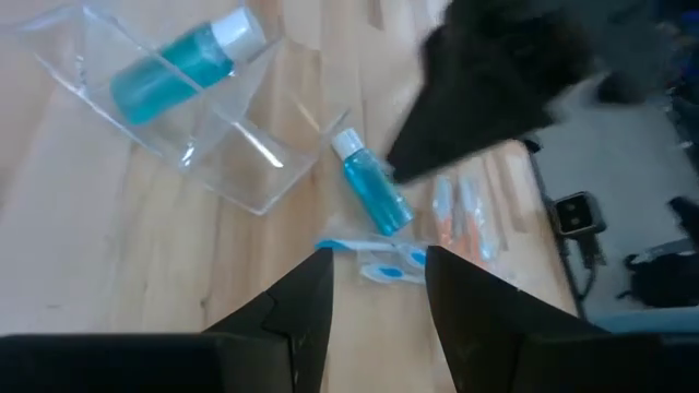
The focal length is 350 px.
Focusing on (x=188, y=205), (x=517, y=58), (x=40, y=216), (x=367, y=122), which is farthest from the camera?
(x=367, y=122)

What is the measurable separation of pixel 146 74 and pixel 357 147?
15.6 centimetres

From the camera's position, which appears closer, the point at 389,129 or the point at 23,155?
the point at 23,155

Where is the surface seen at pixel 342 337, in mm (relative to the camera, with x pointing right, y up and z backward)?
(-6, -92, -236)

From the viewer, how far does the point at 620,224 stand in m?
2.451

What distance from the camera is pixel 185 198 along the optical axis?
218 millimetres

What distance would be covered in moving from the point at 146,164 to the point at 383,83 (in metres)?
0.249

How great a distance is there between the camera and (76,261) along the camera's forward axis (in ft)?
0.577

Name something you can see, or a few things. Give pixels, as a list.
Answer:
- clear plastic cup (191, 109)

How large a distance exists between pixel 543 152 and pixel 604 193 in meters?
2.520

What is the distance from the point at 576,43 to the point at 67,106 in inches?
9.95

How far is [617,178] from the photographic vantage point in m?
2.765

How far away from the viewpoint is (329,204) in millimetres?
275

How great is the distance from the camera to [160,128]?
0.227 metres

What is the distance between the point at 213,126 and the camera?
24.8cm

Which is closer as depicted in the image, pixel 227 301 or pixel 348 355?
pixel 227 301

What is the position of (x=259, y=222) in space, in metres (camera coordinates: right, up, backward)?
(-0.062, -0.015, -0.238)

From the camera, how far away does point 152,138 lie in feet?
0.726
